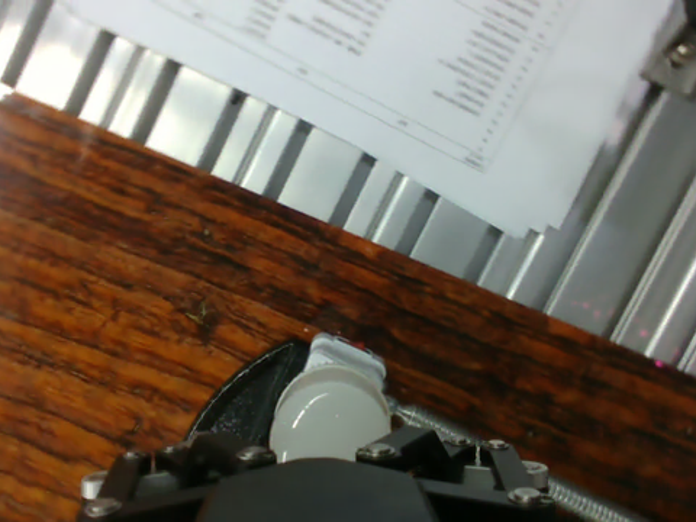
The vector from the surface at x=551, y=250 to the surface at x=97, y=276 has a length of 0.25 m.
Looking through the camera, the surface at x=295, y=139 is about 0.36 m away.
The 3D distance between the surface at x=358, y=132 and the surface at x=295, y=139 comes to 0.04 m.
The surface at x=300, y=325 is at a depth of 0.36 m.
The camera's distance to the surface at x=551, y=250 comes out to 0.36 m.
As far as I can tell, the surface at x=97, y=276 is 0.36 m from the camera.
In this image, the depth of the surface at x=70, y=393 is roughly 0.37 m.
